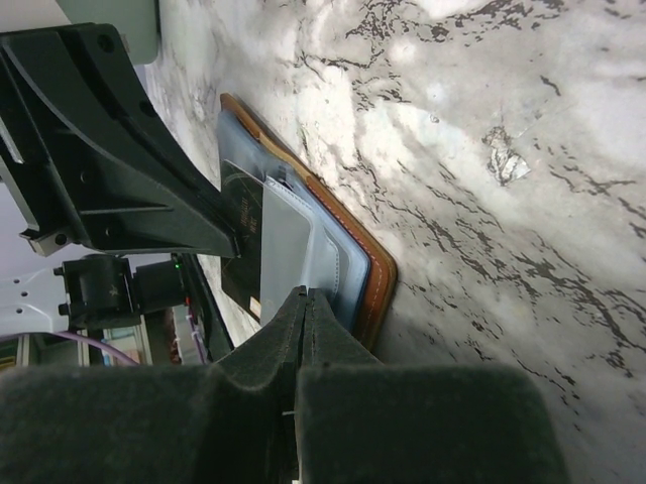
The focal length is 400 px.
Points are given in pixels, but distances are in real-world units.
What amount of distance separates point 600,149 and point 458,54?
0.036 m

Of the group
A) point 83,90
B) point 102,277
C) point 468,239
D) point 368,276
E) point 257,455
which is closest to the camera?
point 257,455

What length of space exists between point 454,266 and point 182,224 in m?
0.138

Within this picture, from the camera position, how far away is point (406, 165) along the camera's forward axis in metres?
0.104

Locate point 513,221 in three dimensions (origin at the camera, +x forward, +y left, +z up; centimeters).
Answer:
(7.9, -3.7, 0.5)

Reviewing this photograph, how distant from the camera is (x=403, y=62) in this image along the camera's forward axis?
9.7 centimetres

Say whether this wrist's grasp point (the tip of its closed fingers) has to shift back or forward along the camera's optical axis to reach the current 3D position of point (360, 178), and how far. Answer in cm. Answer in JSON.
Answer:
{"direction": "back", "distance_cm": 2.5}

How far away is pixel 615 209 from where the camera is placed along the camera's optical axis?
0.202 feet

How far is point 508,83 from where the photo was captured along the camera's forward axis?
0.074m

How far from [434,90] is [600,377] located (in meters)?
0.067

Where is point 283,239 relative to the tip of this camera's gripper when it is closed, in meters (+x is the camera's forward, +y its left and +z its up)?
(0.014, 0.012, 0.022)

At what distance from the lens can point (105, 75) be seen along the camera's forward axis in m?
0.179

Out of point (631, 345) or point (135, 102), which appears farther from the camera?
point (135, 102)

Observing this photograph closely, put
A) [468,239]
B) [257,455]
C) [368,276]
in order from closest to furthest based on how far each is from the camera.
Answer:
[257,455] < [468,239] < [368,276]

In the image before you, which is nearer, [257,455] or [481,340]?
[257,455]

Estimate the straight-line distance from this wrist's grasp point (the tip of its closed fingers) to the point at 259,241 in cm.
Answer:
4.5

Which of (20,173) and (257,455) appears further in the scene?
(20,173)

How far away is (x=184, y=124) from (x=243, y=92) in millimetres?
199

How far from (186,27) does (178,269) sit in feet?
1.018

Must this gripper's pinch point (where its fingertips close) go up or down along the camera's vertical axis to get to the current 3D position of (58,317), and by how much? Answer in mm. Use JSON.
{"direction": "down", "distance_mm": 61}

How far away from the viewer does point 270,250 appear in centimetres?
17.5

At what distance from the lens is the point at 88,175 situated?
7.46 inches

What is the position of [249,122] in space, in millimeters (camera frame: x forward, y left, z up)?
(192, 37, 60)

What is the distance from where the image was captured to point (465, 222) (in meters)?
0.090

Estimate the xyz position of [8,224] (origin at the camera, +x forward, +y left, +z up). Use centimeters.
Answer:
(66.2, 53.8, 3.5)

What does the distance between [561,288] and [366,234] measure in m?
0.063

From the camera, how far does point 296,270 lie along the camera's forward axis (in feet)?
0.525
